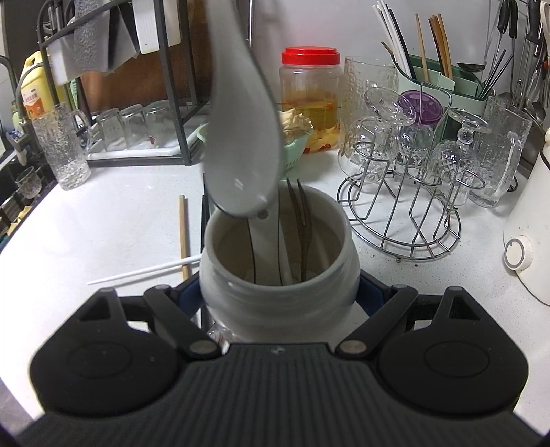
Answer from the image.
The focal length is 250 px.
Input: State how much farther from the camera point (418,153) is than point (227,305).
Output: 17.5 centimetres.
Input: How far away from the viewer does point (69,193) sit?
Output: 36.2 centimetres.
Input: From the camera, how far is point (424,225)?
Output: 27.9 centimetres.
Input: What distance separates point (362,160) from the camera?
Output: 28.2 centimetres.
